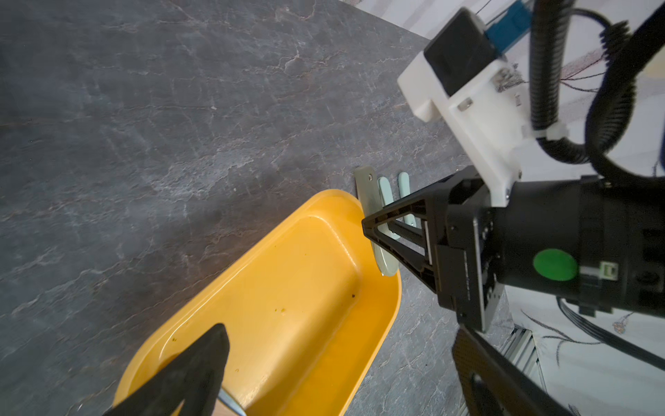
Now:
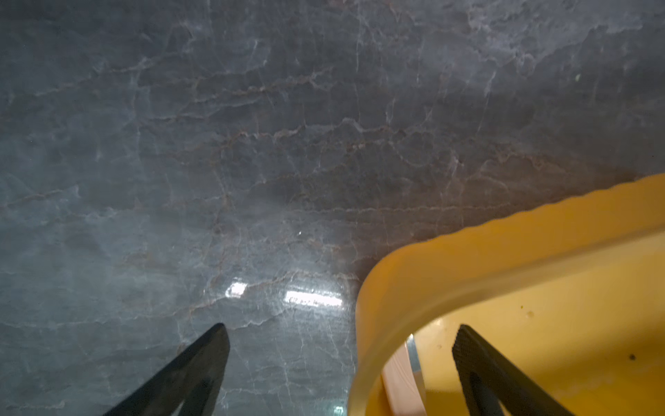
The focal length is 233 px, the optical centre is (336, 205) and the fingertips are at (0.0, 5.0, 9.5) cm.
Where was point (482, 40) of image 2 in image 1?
[168, 193]
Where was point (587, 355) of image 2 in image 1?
[331, 310]
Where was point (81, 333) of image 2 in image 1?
out of view
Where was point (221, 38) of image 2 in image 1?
out of view
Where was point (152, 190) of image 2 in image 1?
out of view
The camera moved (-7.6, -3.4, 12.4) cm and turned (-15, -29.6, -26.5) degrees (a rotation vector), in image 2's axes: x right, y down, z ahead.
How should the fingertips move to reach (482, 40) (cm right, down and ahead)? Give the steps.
Same point in image 1: (168, 193)
Lens distortion: small
Without the rotation = (168, 193) rotated by (15, 29.6, 26.5) degrees = (334, 97)
Parallax in x = 334 - 482 = -148 px
Pixels from centre = 334 - 336 = -2 px
Depth = (focal length * move right - pixels from centre * move ahead) / parallax = (233 * (-7.6) - (-2) * 12.4) / (-148) = (-1770.8 - (-24.8)) / (-148) = -1746 / (-148) = 11.8 cm
Right of the camera ~ 7.4 cm
Down from the camera ~ -7.8 cm
Offset = (right, down, depth) - fingertips = (7.4, -7.8, 11.8) - (0.0, 5.0, 9.5) = (7.4, -12.8, 2.3) cm
Between the fingers? no
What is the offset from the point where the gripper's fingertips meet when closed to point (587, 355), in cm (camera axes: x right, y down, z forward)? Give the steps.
Same point in image 1: (331, 310)
Lens distortion: small
Without the rotation = (331, 310) rotated by (15, 29.6, 26.5) degrees = (417, 264)
Parallax in x = 417 - 587 = -170 px
Pixels from centre = 417 - 336 = 81 px
Depth = (focal length * move right - pixels from centre * move ahead) / parallax = (233 * (-7.6) - 81 * 12.4) / (-170) = (-1770.8 - 1004.4) / (-170) = -2775.2 / (-170) = 16.3 cm
Right of the camera ~ 17.7 cm
Down from the camera ~ 9.9 cm
Offset = (right, down, depth) - fingertips = (17.7, 9.9, 16.3) - (0.0, 5.0, 9.5) = (17.7, 4.9, 6.8) cm
Between the fingers? no
